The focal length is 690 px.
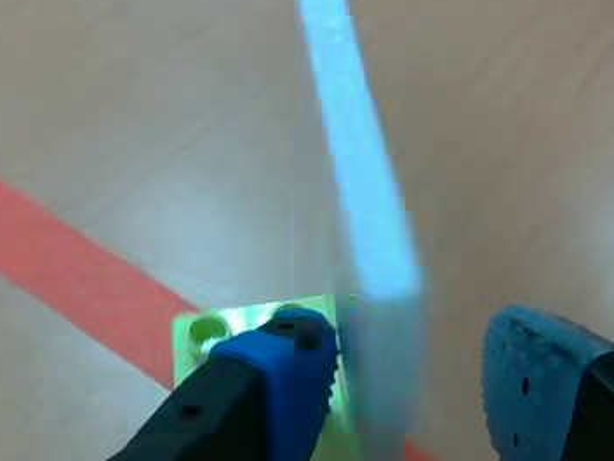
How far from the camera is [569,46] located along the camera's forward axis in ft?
0.66

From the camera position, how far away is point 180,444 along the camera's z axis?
9.0cm

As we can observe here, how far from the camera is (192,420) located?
97 millimetres

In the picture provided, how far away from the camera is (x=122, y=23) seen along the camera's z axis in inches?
8.23

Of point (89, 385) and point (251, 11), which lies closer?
point (89, 385)

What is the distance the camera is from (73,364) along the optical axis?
0.14m

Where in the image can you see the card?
(359, 225)

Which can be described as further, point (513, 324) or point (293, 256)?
point (293, 256)

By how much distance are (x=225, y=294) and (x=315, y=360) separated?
3.9cm

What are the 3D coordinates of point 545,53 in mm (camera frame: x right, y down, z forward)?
(69, -51, 199)

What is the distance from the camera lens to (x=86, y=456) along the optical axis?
0.435ft

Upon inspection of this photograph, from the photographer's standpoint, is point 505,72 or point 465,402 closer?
point 465,402

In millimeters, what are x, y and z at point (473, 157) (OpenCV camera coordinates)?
(43, -19, 176)

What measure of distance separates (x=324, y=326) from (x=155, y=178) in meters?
0.07

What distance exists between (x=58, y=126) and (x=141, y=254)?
48 millimetres

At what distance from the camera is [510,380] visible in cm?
12.7

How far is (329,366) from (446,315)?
34mm

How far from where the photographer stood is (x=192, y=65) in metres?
0.20
